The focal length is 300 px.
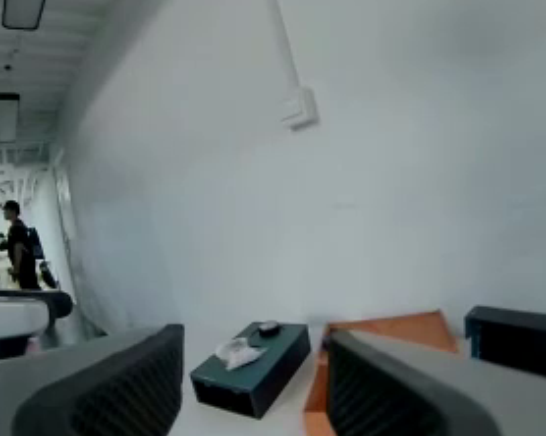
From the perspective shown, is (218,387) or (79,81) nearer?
(218,387)

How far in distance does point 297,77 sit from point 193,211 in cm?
67.6

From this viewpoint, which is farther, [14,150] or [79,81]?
[14,150]

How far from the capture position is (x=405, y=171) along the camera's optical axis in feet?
1.970

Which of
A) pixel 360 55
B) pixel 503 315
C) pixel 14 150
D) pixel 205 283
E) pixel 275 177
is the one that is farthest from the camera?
pixel 14 150

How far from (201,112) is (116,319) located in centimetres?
208.3

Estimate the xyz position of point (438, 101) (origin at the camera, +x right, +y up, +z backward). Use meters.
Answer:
(0.331, 0.224, -0.522)

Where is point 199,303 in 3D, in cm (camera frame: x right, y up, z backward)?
(-31.9, -37.9, -126.6)

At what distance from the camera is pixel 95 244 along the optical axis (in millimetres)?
2365

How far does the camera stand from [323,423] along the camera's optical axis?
39.7 cm

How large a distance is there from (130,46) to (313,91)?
1.263 meters

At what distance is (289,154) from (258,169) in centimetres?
13.0

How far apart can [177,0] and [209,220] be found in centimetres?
93.8

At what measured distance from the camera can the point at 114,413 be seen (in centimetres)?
6.4

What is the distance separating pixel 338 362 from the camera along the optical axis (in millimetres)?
90

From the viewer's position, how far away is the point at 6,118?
206.5 cm

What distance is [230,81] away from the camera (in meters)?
0.895

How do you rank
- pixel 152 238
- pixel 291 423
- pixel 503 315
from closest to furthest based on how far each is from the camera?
1. pixel 503 315
2. pixel 291 423
3. pixel 152 238

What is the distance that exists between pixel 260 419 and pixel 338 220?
1.536 ft

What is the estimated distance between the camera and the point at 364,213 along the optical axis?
682 millimetres

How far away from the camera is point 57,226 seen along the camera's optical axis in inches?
143.76

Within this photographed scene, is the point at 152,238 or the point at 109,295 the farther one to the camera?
the point at 109,295

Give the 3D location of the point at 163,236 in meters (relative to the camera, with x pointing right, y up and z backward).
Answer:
(-0.527, -0.096, -1.387)
